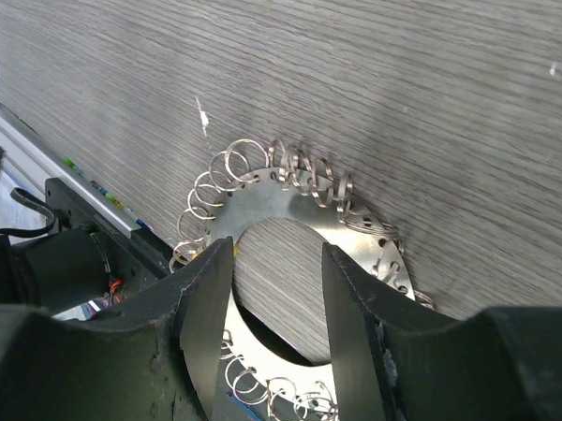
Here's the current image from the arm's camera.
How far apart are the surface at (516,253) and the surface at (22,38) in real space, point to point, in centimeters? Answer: 42.4 centimeters.
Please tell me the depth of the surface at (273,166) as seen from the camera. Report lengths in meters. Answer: 0.192 meters.
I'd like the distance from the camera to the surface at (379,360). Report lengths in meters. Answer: 0.064 meters.
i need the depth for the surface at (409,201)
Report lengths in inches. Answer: 6.1 inches.
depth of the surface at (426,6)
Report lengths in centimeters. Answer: 13.3 centimeters.
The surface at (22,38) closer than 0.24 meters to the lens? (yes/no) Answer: No.
